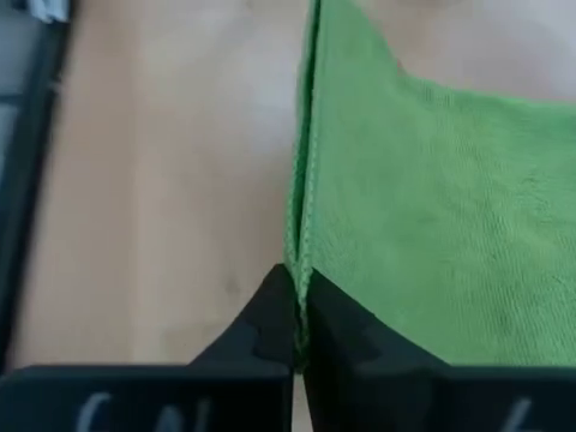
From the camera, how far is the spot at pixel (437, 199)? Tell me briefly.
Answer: Looks like 8.4 inches.
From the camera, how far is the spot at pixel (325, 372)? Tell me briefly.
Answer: Looks like 3.1 inches.
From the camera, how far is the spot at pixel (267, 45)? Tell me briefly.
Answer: Looks like 11.3 inches.
